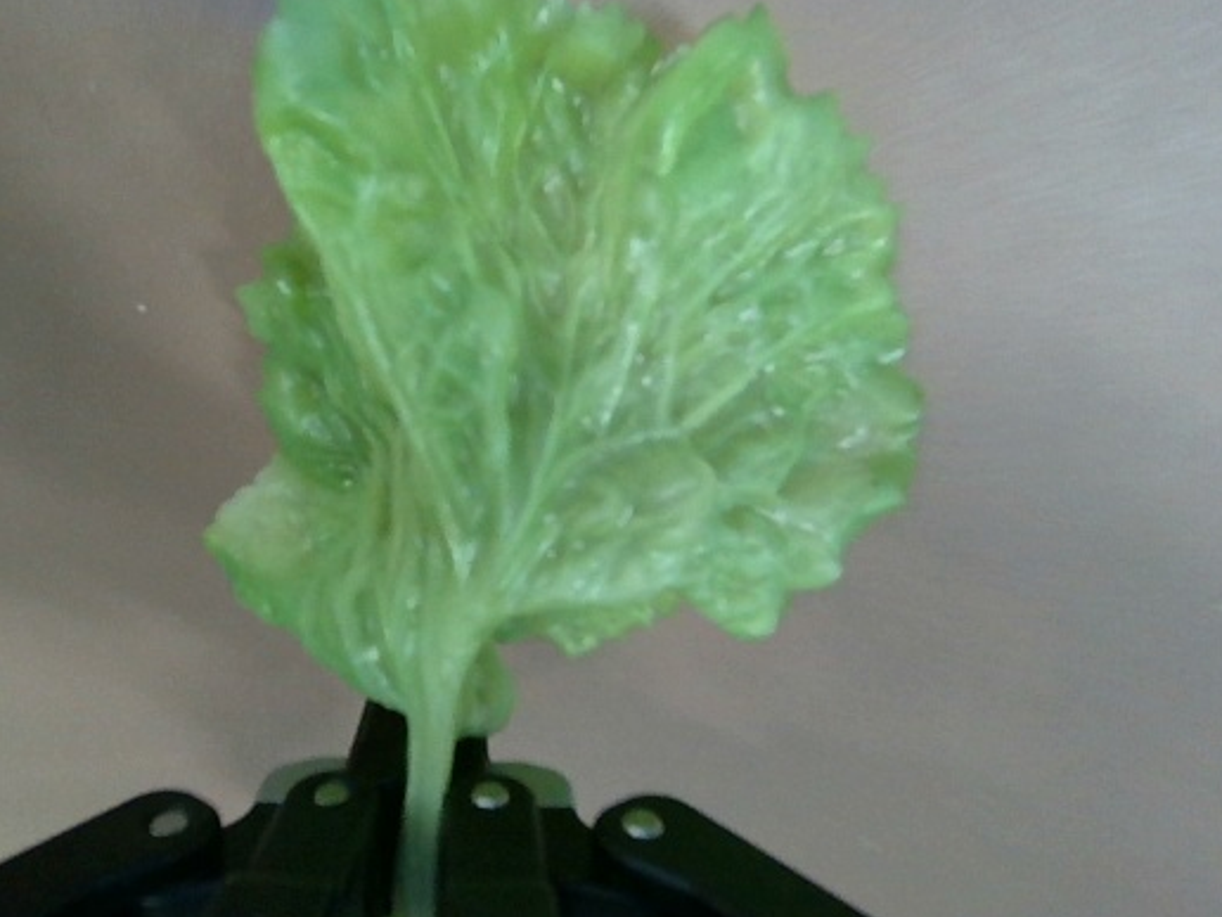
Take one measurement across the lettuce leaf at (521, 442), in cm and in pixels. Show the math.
Real size ≈ 9.9 cm
Endpoints: (269, 416), (907, 483)
Size in pixels = √((907 − 269)² + (483 − 416)²) = 642 px
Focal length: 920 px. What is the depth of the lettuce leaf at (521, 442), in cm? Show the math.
Depth = focal length × real size ÷ size in pixels = 920 × 9.9 ÷ 642 = 14.2 cm
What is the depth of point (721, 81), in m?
0.13
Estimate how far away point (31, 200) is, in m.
0.15
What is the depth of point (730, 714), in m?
0.17
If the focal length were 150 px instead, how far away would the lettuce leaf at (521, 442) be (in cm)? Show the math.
Depth = focal length × real size ÷ size in pixels = 150 × 9.9 ÷ 642 = 2.3 cm
